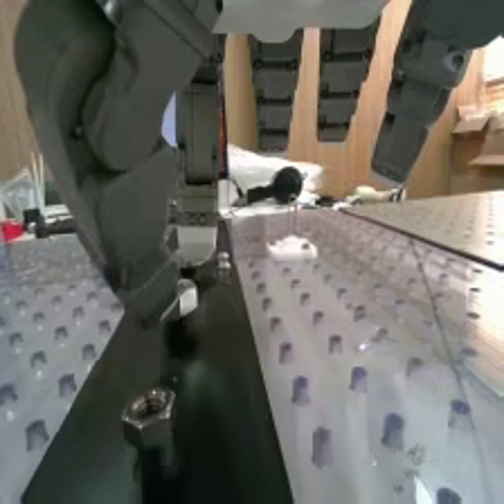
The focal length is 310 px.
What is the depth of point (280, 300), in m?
0.20
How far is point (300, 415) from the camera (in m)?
0.11
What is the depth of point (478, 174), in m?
2.76
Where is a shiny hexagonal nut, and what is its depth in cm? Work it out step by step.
Location: (147, 421)
Edge pixels: (122, 418), (172, 418)
Span in the image = 172 − 122 = 50 px
Actual span ≈ 1.2 cm
Depth = focal length × actual span ÷ span in the image = 310 × 1.2 ÷ 50 = 7.4 cm
